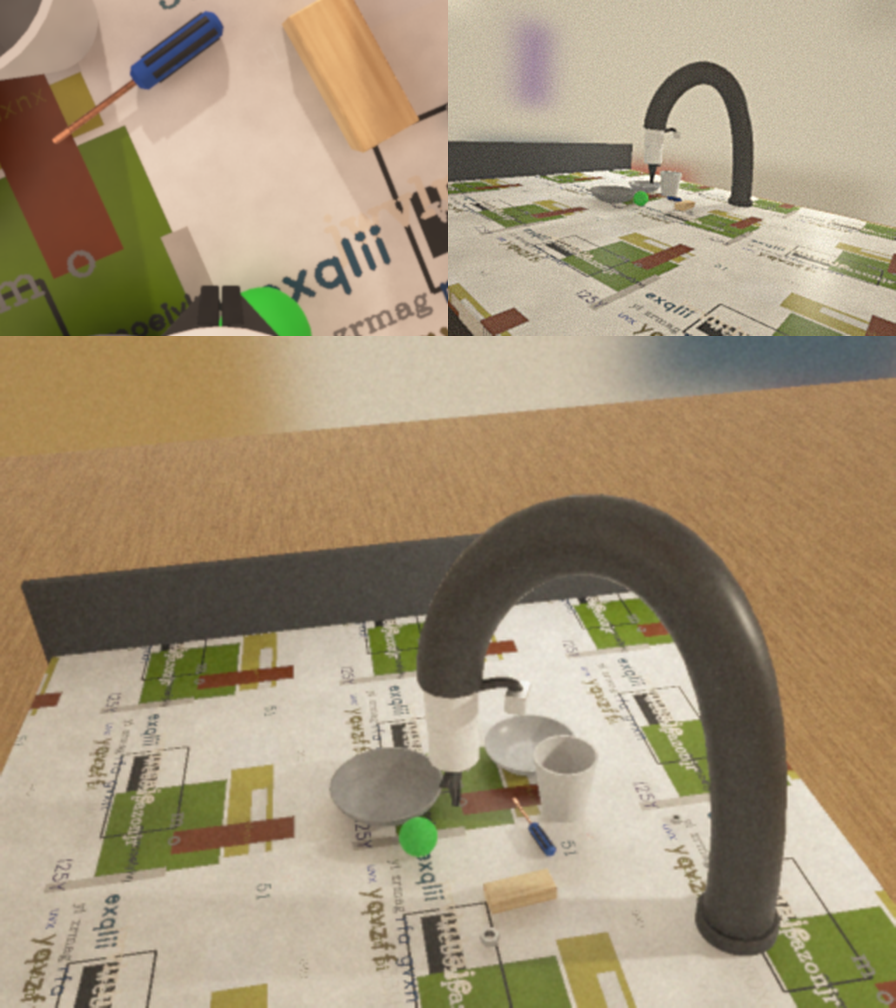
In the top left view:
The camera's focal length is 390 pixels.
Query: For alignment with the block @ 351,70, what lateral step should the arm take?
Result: Right: 6.6 cm
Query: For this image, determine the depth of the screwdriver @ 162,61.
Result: ~19.9 cm
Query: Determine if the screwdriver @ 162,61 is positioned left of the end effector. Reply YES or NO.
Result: YES
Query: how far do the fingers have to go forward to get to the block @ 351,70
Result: ~5.3 cm
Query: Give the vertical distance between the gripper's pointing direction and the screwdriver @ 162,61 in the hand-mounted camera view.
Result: Up: 9.6 cm
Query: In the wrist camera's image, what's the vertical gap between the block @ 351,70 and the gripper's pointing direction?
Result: Up: 9.1 cm
